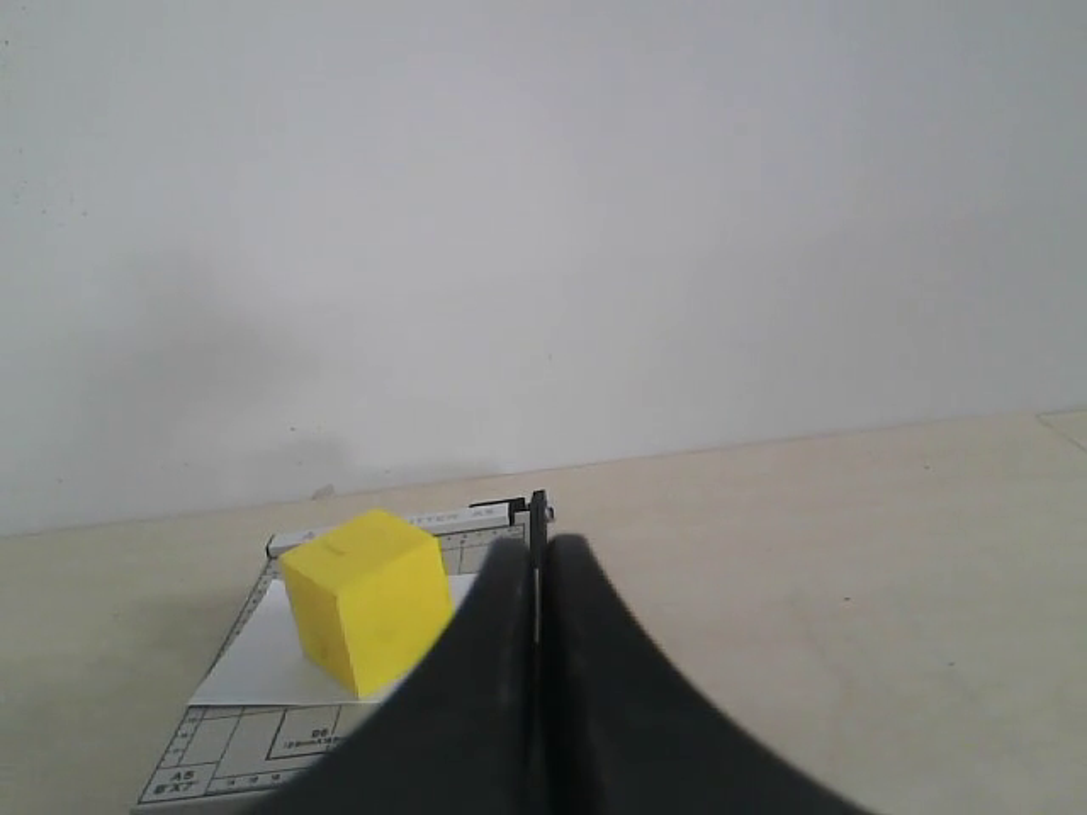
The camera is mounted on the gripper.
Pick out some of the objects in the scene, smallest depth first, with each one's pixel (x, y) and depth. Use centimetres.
yellow cube: [369, 596], 41.2 cm
white paper sheet: [265, 664], 45.6 cm

